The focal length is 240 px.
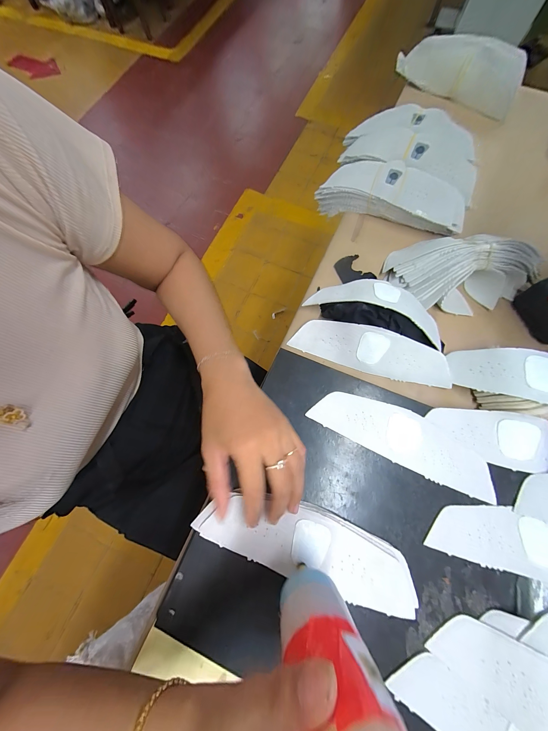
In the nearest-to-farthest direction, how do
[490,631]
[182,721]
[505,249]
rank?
[182,721]
[490,631]
[505,249]

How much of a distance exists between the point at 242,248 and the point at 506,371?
48.90 inches

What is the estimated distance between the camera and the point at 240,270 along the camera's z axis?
1.232 metres

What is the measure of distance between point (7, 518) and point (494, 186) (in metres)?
0.800

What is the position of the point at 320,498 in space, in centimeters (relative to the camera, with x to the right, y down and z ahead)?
(4.8, 13.8, 25.4)

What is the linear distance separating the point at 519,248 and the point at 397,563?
383mm

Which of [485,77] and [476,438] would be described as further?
[485,77]

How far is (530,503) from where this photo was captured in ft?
0.791

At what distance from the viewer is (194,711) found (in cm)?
14.6

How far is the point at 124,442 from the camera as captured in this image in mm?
337

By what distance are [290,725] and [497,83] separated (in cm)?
83.3

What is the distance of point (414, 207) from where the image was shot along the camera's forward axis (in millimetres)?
337

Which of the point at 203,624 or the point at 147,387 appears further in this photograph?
the point at 147,387

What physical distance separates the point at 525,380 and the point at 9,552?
1.498 meters

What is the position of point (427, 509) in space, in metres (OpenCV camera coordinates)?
(0.156, 0.146, 0.249)

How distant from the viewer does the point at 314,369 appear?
0.292m

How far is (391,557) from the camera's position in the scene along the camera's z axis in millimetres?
228

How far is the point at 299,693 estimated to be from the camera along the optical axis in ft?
0.347

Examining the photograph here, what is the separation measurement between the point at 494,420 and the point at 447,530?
0.414ft

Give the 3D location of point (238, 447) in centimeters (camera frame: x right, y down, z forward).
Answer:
(-2.9, 6.7, 20.0)

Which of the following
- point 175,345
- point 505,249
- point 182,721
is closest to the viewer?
point 182,721

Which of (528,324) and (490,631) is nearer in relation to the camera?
(490,631)

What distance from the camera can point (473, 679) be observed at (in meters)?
0.204
